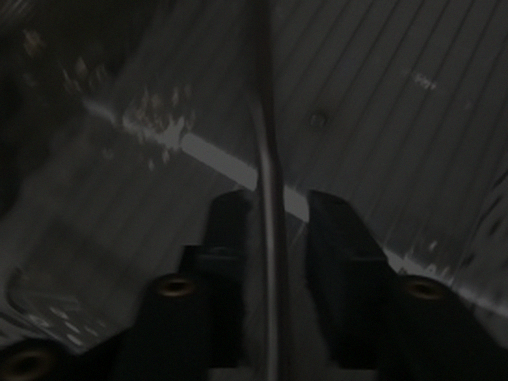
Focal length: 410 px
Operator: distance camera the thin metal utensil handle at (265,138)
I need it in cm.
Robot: 17
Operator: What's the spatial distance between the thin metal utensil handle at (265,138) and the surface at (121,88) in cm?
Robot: 7
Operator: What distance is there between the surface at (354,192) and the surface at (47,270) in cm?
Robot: 13
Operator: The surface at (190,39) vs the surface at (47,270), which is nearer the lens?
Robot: surface at (47,270)
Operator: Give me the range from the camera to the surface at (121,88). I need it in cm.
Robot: 18
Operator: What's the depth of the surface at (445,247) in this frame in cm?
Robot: 16
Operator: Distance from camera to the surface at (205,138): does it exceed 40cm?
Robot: No.
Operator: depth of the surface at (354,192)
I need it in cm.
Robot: 17
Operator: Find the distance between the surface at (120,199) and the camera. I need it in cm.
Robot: 16
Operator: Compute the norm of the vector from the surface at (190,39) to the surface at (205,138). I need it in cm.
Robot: 5
